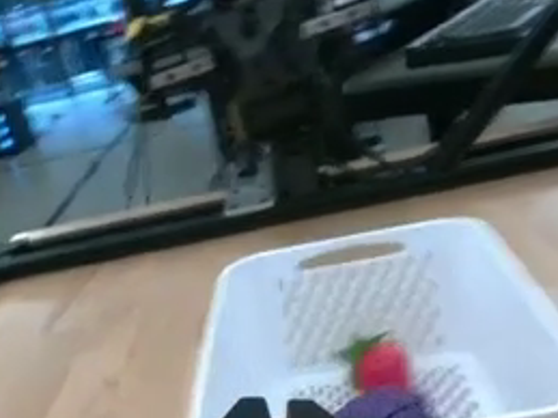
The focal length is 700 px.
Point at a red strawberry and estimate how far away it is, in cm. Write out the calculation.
Location: (378, 358)
Opposite edges: (352, 368), (407, 360)
Apparent span = √((407 - 352)² + (368 - 360)²) = 56 px
Actual span ≈ 3.0 cm
Depth = focal length × actual span / apparent span = 700 × 3.0 / 56 = 37.5 cm
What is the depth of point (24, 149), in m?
4.514
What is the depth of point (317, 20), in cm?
52.4
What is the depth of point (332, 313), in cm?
40.9
